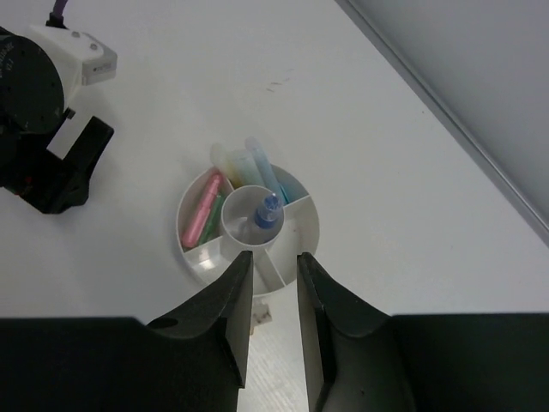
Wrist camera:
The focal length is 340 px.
The distance from the camera to the spot at (167, 202) is 432 millimeters.
The spot at (32, 215) appears at a camera distance of 394 millimeters.
Looking through the camera, the spot at (458, 289) is about 469 millimeters away.
Along the camera's viewing axis, the spot at (369, 157) is 519 millimeters out.
The estimated depth of the spot at (206, 17) from the camera is 553 millimeters.
